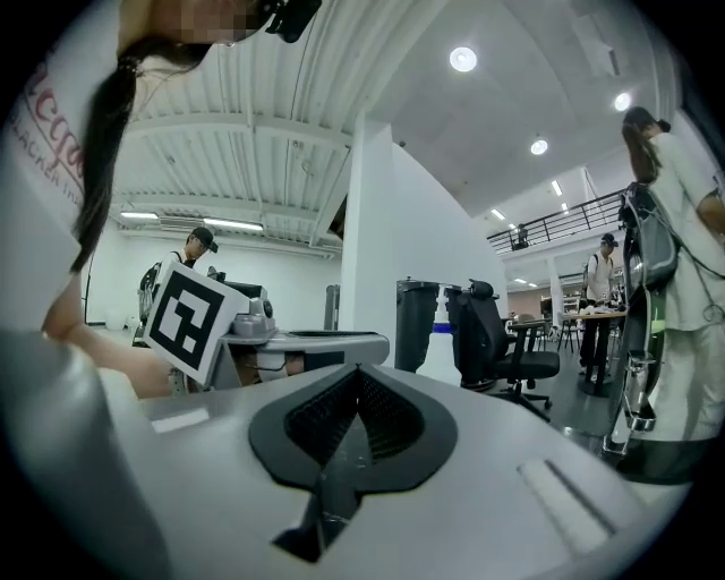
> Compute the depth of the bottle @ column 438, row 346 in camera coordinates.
approximately 10.4 in
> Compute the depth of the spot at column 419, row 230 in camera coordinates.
approximately 72.8 in
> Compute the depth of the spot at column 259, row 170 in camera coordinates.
approximately 68.8 in
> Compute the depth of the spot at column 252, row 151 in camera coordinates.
approximately 56.0 in
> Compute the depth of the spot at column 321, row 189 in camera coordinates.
approximately 87.2 in
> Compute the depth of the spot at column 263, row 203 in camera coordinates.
approximately 96.4 in
